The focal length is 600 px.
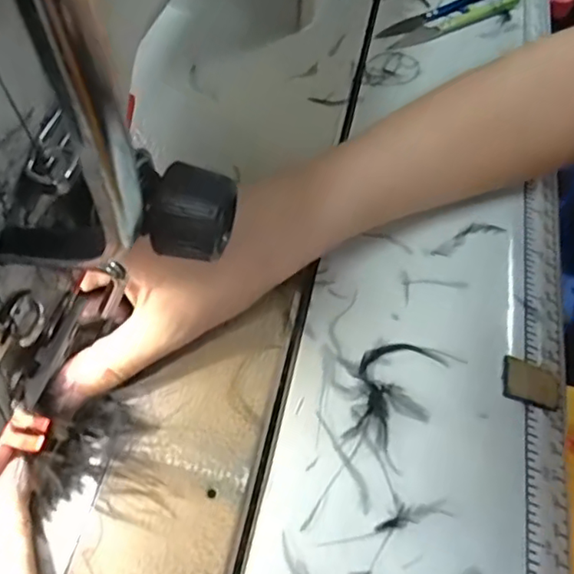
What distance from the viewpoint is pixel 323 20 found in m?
0.351

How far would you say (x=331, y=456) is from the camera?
0.233 metres

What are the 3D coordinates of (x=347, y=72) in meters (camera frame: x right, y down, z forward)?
(0.035, -0.125, 0.338)

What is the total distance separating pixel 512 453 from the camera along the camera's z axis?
0.239 metres

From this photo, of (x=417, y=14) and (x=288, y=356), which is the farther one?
(x=417, y=14)

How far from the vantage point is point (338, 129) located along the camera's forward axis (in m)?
0.313

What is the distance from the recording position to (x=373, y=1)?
1.213 ft

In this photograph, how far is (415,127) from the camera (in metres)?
0.267

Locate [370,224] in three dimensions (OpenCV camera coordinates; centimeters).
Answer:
(3.6, -2.8, 26.3)

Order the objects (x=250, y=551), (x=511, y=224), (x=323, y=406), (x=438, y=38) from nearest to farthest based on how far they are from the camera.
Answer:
(x=250, y=551) → (x=323, y=406) → (x=511, y=224) → (x=438, y=38)

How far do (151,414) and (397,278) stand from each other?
0.121 metres

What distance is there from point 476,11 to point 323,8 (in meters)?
0.096

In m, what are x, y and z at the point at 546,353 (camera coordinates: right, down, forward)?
(0.112, 0.027, 0.269)

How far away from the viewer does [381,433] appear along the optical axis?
0.238 meters

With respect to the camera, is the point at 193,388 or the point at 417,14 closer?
the point at 193,388

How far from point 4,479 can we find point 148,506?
5.0cm

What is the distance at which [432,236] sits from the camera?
0.283 m

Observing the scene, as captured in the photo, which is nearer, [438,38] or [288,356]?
[288,356]

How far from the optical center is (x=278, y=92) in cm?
32.5

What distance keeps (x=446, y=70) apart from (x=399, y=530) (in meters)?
0.246

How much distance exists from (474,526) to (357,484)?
42 mm

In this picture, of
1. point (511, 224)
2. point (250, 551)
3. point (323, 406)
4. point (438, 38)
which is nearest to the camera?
point (250, 551)

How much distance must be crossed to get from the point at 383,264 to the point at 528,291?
2.61 inches
